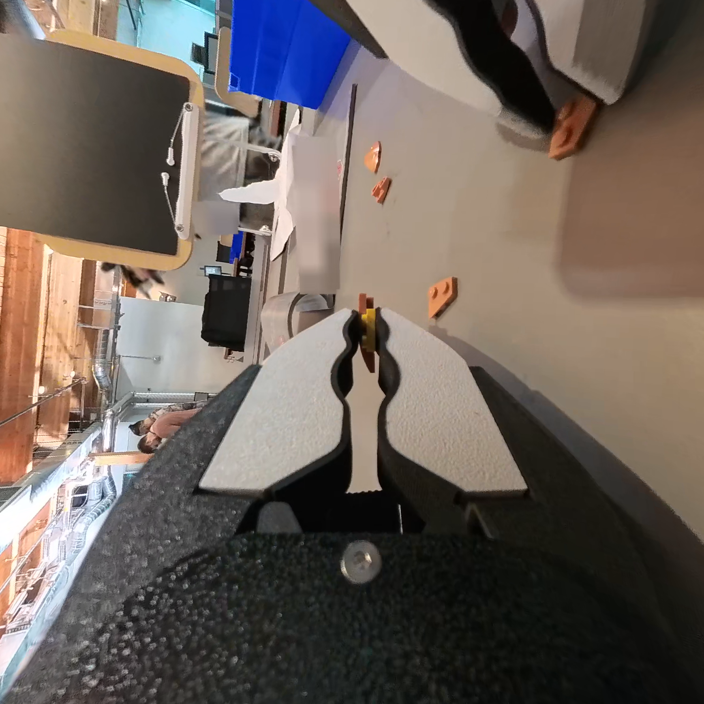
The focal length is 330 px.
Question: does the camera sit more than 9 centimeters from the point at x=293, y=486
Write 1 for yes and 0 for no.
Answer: 0

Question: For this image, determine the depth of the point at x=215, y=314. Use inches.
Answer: 108.1 inches from the camera.

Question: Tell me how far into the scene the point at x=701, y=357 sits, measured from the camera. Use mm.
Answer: The point at x=701, y=357 sits about 66 millimeters away.

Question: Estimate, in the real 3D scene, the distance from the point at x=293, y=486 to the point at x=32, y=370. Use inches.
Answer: About 250.4 inches, straight-line.

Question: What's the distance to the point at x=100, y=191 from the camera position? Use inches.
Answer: 21.6 inches or so.

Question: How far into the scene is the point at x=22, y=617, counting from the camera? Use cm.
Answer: That's 495.7 centimeters.

